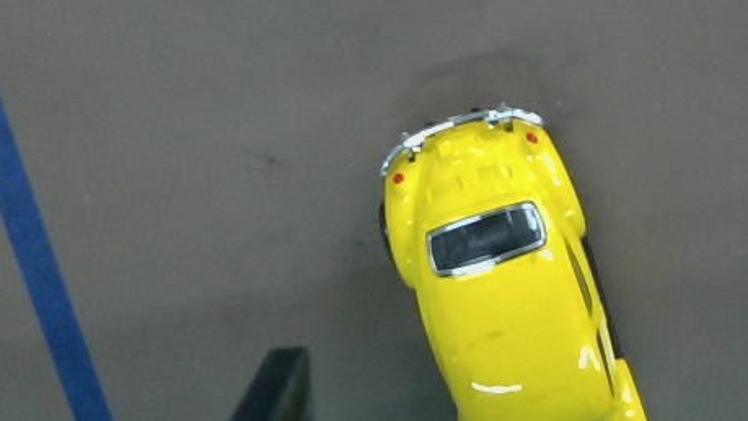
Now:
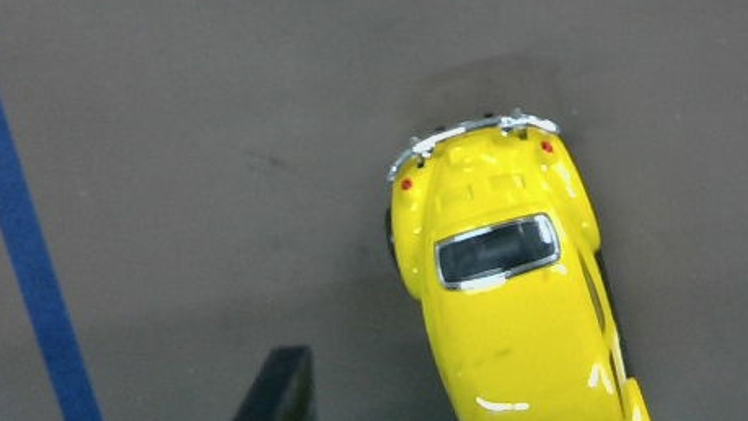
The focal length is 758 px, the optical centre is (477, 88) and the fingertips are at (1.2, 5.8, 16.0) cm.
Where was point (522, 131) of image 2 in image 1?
[508, 124]
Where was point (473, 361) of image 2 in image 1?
[466, 345]
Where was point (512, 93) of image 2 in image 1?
[498, 88]
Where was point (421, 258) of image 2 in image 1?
[414, 248]
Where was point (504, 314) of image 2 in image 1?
[495, 299]
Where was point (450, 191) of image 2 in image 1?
[440, 183]
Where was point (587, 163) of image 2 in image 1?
[571, 153]
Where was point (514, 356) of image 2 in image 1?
[505, 339]
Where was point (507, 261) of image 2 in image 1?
[496, 248]
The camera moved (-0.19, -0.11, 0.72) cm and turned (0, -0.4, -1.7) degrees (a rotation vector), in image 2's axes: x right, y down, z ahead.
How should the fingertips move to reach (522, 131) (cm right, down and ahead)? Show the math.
In image 1: (508, 124)
Lens distortion: small
With the camera's turn undone = (508, 124) rotated by (0, 0.4, 1.7) degrees = (512, 125)
Shift in x = 512 − 522 = -10 px
Pixels from centre = 512 − 477 = 35 px
Depth = (focal length × move right − pixels from centre × move ahead) ÷ shift = (758 × (-0.19) − 35 × 0.72) ÷ (-10) = (-144.02 − 25.2) ÷ (-10) = -169.22 ÷ (-10) = 16.9 cm
Right of the camera = (x − centre x) × depth ÷ focal length = (522 − 477) × 16.9 ÷ 758 = 1.0 cm
Down from the camera = (y − centre y) × depth ÷ focal length = (131 − 88) × 16.9 ÷ 758 = 1.0 cm
From the fingertips = (right, down, depth) − fingertips = (1.0, 1.0, 16.9) − (1.2, 5.8, 16.0) = (-0.2, -4.8, 0.9) cm
Would closing now pinch that exact spot? no
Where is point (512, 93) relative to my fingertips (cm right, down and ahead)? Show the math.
In image 1: (498, 88)
Lens distortion: small
With the camera's turn undone = (498, 88) rotated by (0, 0.4, 1.7) degrees = (503, 89)
Shift in x = 503 − 512 = -9 px, too small to triangulate
Depth by eye ≈ 18.4 cm
Right of the camera = (x − centre x) × depth ÷ focal length = (512 − 477) × 18.4 ÷ 758 = 0.8 cm
Down from the camera = (y − centre y) × depth ÷ focal length = (93 − 88) × 18.4 ÷ 758 = 0.1 cm
From the fingertips = (right, down, depth) − fingertips = (0.8, 0.1, 18.4) − (1.2, 5.8, 16.0) = (-0.4, -5.7, 2.4) cm
Would closing now pinch that exact spot? no
